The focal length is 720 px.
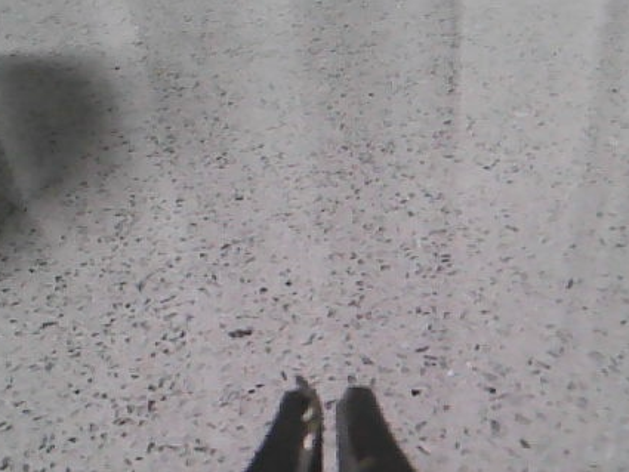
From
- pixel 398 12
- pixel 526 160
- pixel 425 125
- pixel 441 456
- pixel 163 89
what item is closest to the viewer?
pixel 441 456

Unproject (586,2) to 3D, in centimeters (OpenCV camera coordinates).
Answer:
(13.5, -11.6, 36.3)

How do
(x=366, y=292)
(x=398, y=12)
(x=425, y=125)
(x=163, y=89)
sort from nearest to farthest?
(x=366, y=292)
(x=425, y=125)
(x=163, y=89)
(x=398, y=12)

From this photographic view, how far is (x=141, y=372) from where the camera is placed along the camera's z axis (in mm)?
187

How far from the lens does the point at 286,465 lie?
8.9 cm

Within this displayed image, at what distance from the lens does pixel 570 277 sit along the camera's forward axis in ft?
0.662

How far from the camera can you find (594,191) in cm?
23.3

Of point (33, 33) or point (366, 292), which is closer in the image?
point (366, 292)

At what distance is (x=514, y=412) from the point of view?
167 mm

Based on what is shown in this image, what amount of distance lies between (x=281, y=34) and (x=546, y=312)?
22.5 centimetres

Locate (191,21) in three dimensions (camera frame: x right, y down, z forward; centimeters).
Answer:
(-6.6, -11.5, 39.2)

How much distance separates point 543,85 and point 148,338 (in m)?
0.192

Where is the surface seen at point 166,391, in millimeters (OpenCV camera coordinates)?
(-37, 39, 181)

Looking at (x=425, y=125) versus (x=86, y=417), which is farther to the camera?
(x=425, y=125)

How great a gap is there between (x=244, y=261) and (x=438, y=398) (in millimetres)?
77

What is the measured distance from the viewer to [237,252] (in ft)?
0.734

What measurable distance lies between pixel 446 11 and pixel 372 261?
204mm

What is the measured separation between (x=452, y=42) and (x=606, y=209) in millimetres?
143

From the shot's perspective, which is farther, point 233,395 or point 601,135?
point 601,135

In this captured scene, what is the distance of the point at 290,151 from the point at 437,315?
102mm

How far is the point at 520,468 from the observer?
0.510 ft

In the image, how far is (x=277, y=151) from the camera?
272mm

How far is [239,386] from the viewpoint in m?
0.180
